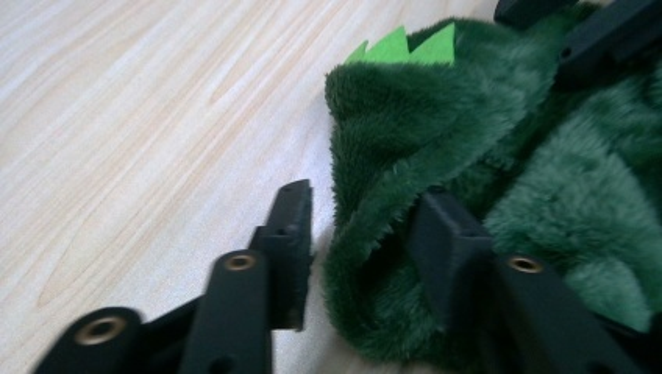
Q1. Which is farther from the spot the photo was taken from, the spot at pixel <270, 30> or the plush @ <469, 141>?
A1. the spot at pixel <270, 30>

